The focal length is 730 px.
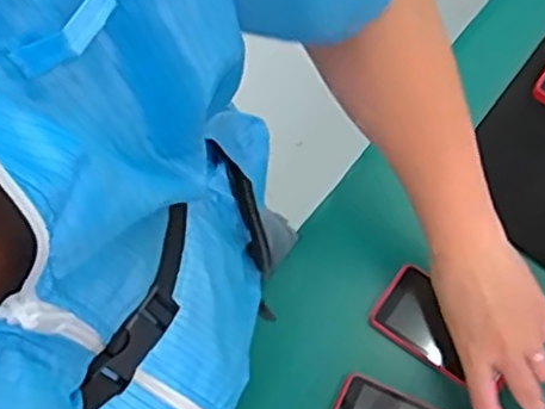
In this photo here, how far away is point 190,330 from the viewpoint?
419 mm

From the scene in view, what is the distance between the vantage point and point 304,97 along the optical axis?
2.114 ft

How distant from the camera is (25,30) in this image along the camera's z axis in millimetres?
239

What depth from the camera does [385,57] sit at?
0.42 metres

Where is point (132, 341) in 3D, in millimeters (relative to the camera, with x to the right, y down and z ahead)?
(-72, 73, 387)

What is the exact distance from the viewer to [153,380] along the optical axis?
15.89 inches

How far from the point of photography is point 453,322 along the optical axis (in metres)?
0.53

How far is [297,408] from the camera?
23.87 inches

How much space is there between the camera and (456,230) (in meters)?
0.50

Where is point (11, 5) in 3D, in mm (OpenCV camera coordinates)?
(-78, -60, 232)

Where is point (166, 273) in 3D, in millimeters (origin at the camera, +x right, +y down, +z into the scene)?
(-55, 38, 391)

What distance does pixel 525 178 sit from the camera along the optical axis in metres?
0.65

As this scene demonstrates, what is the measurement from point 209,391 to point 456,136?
220 mm

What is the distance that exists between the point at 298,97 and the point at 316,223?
0.11m

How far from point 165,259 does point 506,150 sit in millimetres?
392
